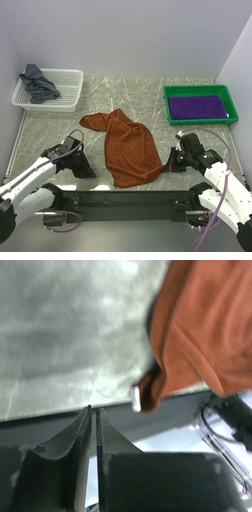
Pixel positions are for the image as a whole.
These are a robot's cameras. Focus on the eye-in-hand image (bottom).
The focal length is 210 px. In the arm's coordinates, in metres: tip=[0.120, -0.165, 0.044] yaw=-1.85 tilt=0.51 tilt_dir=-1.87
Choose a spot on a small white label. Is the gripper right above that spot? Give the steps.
Small white label: at (135, 397)
Where the gripper would land: (70, 374)
Error right in the picture ≈ 0.070 m
Error up in the picture ≈ -0.069 m
Picture right, in the arm's axes = (cos(yaw), sin(yaw)) = (cos(-1.85), sin(-1.85)) = (-0.276, -0.961)
Picture up, in the arm's axes = (-sin(yaw), cos(yaw)) = (0.961, -0.276)
Move = error right * picture right + error up * picture up = 0.070 * (-0.276, -0.961) + (-0.069) * (0.961, -0.276) = (-0.086, -0.048) m
Target = tip + move = (0.120, -0.165) + (-0.086, -0.048) = (0.034, -0.213) m
Distance to move = sqrt((-0.086)^2 + (-0.048)^2) = 0.098 m
Lined up (within 0.02 m)? 0.098 >= 0.02, so no
